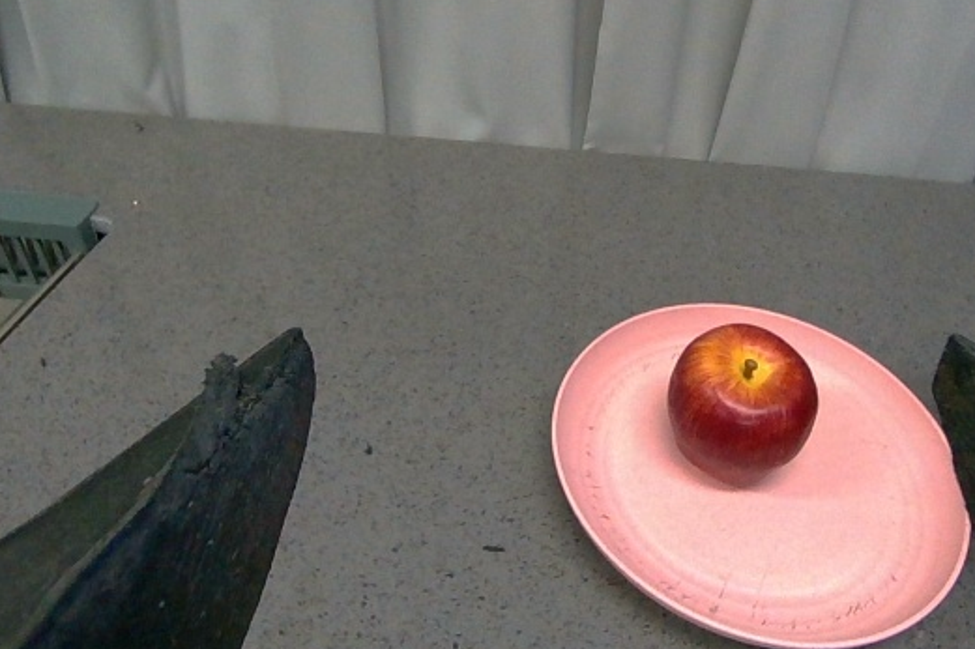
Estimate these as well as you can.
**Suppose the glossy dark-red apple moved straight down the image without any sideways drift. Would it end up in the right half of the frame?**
Yes.

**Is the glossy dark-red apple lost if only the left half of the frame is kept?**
Yes.

